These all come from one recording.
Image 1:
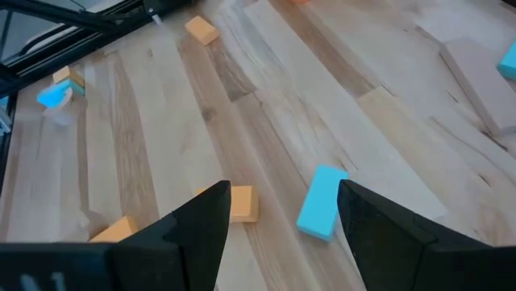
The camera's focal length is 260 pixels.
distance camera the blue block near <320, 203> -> ~23 centimeters.
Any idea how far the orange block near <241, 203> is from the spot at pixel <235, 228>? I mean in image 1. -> ~4 centimeters.
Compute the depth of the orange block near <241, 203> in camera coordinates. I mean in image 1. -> ~25 centimeters.
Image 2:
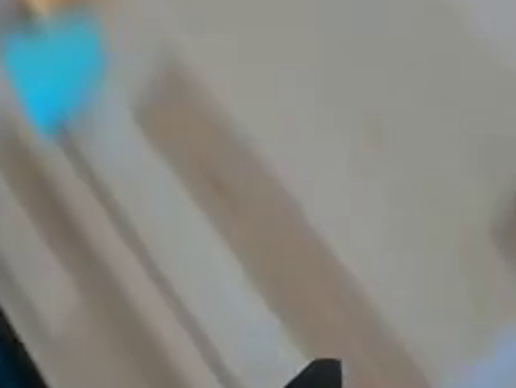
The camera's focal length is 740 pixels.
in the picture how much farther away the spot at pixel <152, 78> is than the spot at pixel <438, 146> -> ~9 centimeters.
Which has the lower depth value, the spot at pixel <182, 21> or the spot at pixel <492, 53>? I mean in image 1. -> The spot at pixel <492, 53>.
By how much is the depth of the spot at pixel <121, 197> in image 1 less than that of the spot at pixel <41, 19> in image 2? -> 6 centimeters.
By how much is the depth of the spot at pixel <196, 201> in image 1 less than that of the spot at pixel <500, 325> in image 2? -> 15 centimeters.
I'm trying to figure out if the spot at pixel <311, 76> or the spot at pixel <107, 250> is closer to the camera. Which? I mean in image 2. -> The spot at pixel <311, 76>.
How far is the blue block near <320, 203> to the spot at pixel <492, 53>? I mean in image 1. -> ~27 centimeters.
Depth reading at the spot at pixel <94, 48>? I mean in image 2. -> ~36 centimeters.
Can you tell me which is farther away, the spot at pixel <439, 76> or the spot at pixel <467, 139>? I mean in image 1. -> The spot at pixel <439, 76>.
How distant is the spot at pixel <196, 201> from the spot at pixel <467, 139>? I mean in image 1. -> ~28 centimeters.
